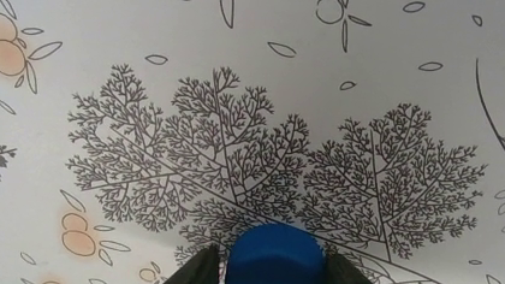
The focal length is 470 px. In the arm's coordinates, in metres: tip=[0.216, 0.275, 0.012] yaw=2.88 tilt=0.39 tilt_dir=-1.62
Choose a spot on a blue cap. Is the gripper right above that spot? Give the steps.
Blue cap: at (274, 272)
Where the gripper would land: (270, 261)
Gap right in the picture ≈ 0.002 m
Gap up in the picture ≈ 0.005 m, ignoring height (the point only appears below the landing spot because of the viewpoint)
Picture right, in the arm's axes = (cos(yaw), sin(yaw)) = (cos(2.88), sin(2.88)) = (-0.966, 0.259)
Picture up, in the arm's axes = (-sin(yaw), cos(yaw)) = (-0.259, -0.966)
Move = gap right × picture right + gap up × picture up = 0.002 × (-0.966, 0.259) + 0.005 × (-0.259, -0.966) = (-0.003, -0.004) m
Target = tip + move = (0.216, 0.275) + (-0.003, -0.004) = (0.213, 0.271) m
Distance to move = √((-0.003)² + (-0.004)²) = 0.005 m
Lined up (within 0.02 m)? 0.005 < 0.02, so yes
